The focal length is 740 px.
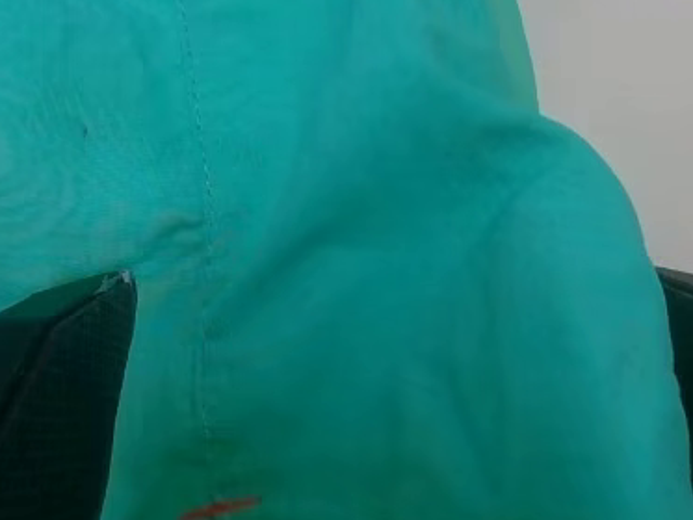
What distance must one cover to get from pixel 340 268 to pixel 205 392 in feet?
0.078

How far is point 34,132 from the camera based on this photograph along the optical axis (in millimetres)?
103

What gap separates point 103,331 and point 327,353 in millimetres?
27

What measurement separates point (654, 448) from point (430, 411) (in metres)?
0.024

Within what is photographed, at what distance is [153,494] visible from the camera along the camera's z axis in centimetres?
9.3

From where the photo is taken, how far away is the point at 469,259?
0.089m

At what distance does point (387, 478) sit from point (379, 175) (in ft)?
0.122

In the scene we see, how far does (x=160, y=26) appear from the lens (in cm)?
10.8

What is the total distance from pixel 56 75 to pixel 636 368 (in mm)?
88

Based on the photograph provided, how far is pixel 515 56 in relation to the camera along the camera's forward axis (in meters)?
0.103

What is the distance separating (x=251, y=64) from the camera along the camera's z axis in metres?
0.104

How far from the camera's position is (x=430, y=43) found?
9.4 centimetres

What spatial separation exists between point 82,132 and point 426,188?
0.051 meters

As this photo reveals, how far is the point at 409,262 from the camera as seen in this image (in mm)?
92

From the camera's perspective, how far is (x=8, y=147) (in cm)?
10.2

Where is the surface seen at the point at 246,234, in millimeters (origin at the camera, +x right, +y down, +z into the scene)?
(-14, -3, 98)

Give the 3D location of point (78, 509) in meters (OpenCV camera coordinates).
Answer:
(-0.029, 0.027, 0.079)

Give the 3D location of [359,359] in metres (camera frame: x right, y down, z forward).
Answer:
(0.001, 0.012, 0.090)
